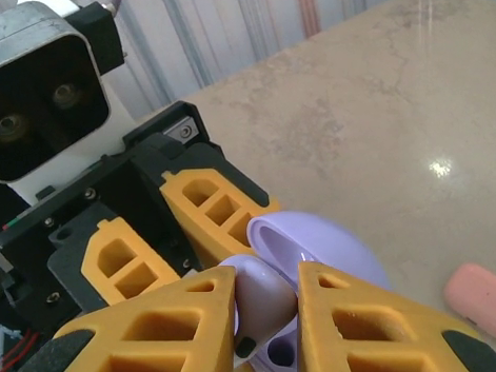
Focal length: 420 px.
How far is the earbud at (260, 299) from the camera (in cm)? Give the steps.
Actual size ≈ 1.8 cm
Edge pixels: (253, 256), (267, 341)
Size in the image = √((267 − 253)² + (341 − 256)²) = 86 px
Distance from the camera = focal length × actual size / size in the image = 420 × 1.8 / 86 = 8.8 cm
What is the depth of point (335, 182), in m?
0.477
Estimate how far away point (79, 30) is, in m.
0.130
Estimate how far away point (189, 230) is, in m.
0.147
